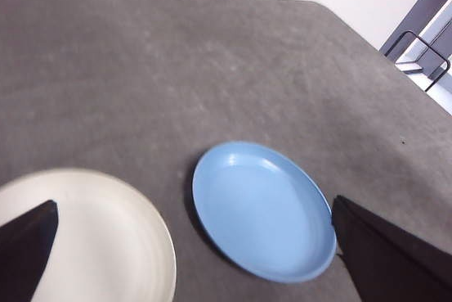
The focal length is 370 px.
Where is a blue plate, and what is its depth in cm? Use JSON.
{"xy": [264, 212], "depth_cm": 49.0}
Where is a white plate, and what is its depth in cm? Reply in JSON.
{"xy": [111, 265], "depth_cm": 37.9}
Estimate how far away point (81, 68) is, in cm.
57.7
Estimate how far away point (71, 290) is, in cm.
35.1
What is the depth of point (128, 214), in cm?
42.3
